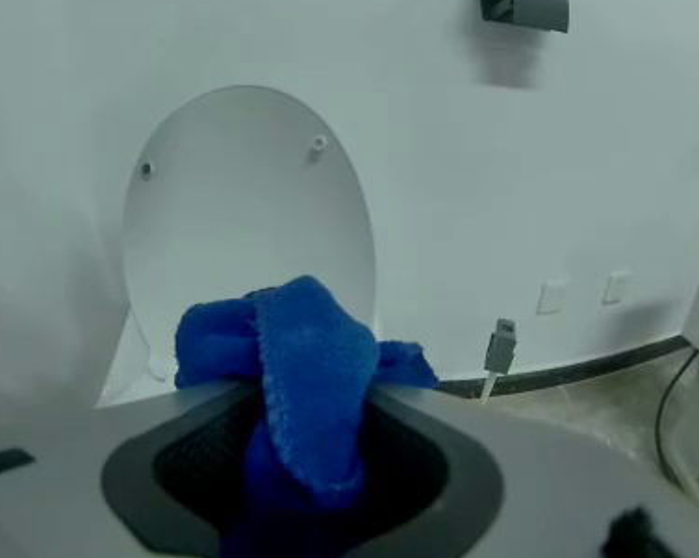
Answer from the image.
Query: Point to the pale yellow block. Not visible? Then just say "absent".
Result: absent
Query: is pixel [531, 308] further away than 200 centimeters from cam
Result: No
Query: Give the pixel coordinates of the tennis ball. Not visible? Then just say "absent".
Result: absent
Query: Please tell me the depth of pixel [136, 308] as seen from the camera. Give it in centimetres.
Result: Around 35.8 centimeters
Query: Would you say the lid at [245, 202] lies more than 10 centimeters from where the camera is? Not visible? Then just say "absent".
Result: Yes
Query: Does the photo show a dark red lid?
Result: No
